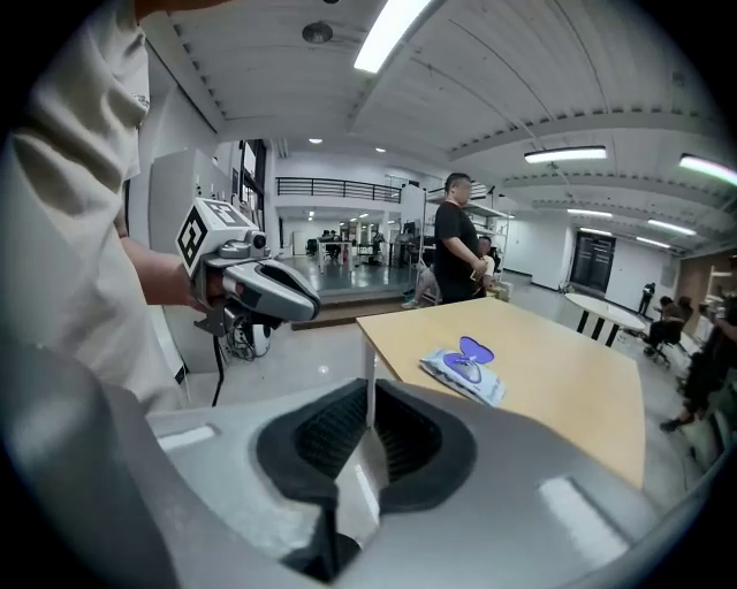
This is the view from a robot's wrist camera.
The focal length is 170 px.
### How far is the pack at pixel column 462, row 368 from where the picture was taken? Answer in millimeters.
392

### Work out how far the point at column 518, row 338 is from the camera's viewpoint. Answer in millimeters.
581

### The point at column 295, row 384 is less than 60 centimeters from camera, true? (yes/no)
no

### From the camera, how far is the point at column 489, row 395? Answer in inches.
12.5

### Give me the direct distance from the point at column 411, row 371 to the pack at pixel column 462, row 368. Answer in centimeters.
13.7

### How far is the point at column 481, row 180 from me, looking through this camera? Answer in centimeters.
311.5

